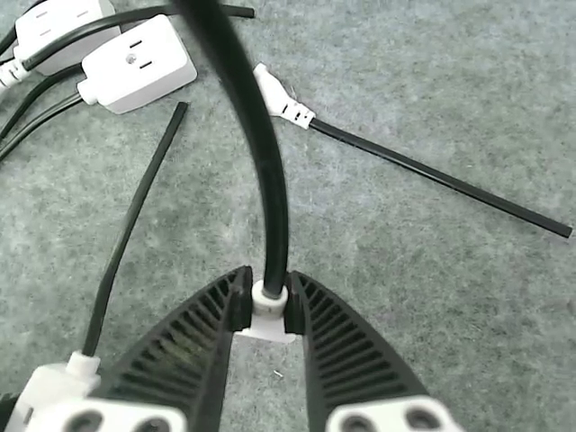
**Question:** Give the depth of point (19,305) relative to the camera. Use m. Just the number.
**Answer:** 0.202

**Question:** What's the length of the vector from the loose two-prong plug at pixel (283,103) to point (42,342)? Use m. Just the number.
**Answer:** 0.166

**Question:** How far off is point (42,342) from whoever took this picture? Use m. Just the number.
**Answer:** 0.195

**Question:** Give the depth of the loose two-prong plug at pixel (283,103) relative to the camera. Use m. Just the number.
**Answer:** 0.214

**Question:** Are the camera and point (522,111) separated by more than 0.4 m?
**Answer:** Nope.

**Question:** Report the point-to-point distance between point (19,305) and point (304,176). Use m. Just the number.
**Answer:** 0.156

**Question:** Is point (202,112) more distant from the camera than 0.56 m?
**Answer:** Nope.

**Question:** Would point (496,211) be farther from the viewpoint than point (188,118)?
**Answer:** Nope.

